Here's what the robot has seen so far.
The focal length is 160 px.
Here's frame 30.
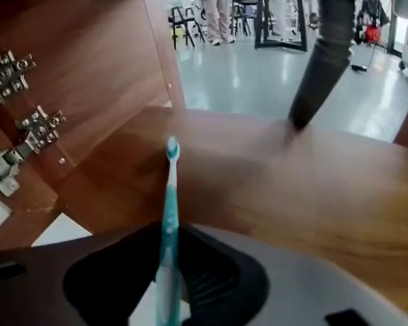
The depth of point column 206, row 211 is 13.6 cm.
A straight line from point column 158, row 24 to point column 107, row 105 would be 20.8 cm long.
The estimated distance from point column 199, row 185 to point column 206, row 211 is 2.8 cm.
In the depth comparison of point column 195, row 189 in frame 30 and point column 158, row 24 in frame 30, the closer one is point column 195, row 189 in frame 30.
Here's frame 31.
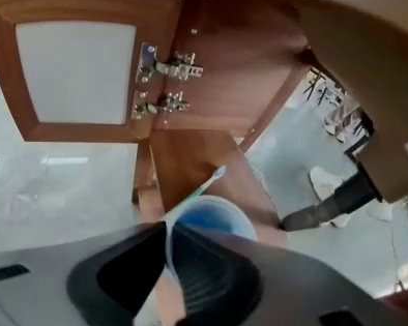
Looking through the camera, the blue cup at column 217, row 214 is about 13.5 cm away.
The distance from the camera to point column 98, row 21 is 11.2 cm.
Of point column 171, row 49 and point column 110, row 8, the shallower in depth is point column 110, row 8.
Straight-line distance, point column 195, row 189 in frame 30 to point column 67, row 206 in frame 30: 16.0 cm.
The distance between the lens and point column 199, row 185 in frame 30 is 15.4 cm.
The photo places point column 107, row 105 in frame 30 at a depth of 19.5 cm.
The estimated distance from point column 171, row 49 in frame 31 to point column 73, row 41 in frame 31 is 13.6 cm.
